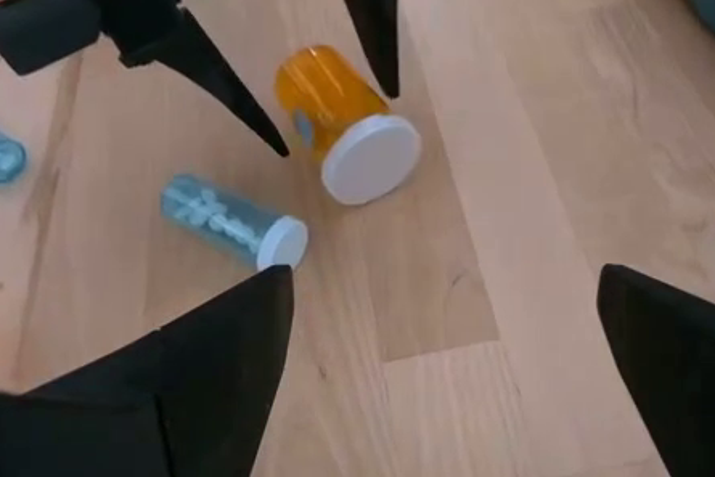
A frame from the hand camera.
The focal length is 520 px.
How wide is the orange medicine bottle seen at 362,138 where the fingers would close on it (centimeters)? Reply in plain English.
About 3.7 cm.
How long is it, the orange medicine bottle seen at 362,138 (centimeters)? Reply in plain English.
It's about 7.3 cm long.
